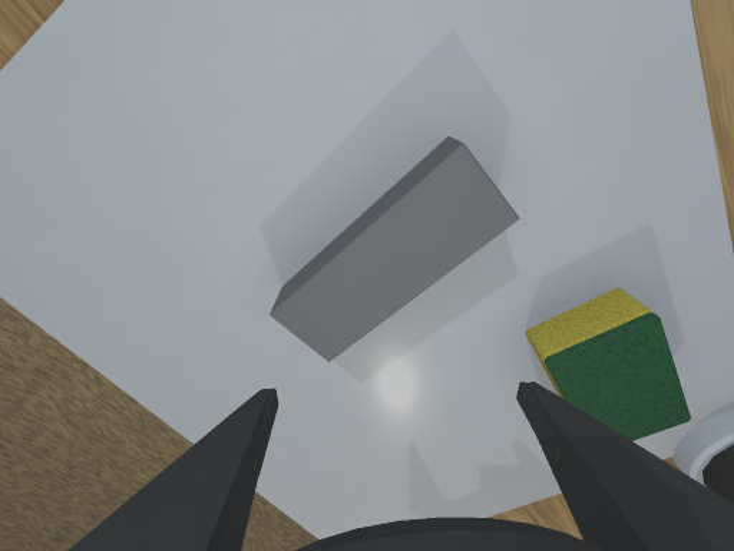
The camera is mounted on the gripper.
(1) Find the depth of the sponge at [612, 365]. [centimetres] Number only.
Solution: 21.3
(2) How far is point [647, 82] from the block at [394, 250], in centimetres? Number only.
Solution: 15.4
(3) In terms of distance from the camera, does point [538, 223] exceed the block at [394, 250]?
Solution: yes
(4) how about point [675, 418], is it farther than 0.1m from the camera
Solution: yes
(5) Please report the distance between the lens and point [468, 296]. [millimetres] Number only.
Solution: 233
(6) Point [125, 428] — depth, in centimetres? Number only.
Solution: 122.6
